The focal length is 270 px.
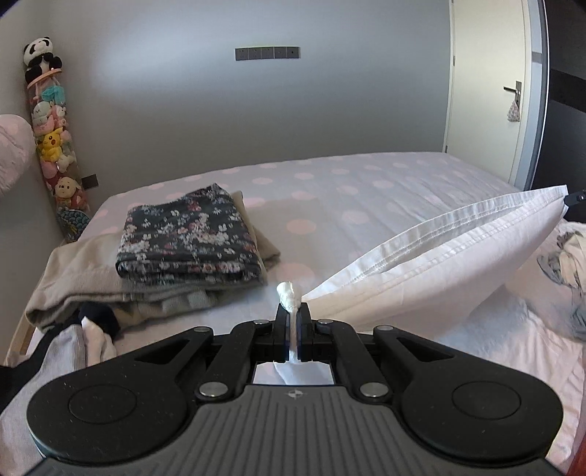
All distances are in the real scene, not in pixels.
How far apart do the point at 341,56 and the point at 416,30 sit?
0.775 meters

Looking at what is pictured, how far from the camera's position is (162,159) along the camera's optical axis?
5.054 ft

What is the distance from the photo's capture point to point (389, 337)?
0.088m

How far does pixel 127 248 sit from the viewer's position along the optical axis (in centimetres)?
38.4

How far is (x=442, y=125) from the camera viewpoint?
203.8 cm

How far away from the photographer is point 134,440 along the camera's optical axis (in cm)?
3.8

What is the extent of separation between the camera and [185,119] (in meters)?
1.463

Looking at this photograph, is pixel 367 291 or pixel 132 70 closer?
pixel 367 291

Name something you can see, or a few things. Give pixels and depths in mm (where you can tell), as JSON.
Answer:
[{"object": "beige garment", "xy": [84, 278], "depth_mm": 353}, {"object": "white cloth", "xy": [432, 256]}, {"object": "folded floral garment", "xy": [187, 238], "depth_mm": 443}, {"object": "door", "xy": [487, 92], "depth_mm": 1539}, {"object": "bed", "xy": [366, 183], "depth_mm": 871}]

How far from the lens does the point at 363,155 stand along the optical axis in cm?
114.6

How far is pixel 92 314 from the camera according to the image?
319 mm

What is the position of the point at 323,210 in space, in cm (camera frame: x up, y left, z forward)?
(9.0, -7.4, 71.4)

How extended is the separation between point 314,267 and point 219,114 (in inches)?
55.32

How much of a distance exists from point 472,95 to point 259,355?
254.6 cm

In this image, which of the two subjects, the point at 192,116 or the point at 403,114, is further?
the point at 403,114

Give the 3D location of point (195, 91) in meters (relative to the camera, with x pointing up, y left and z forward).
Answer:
(0.933, 0.608, 1.396)

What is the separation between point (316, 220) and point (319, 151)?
132.2 cm

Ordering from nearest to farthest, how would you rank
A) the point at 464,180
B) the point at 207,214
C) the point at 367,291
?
the point at 367,291 → the point at 207,214 → the point at 464,180
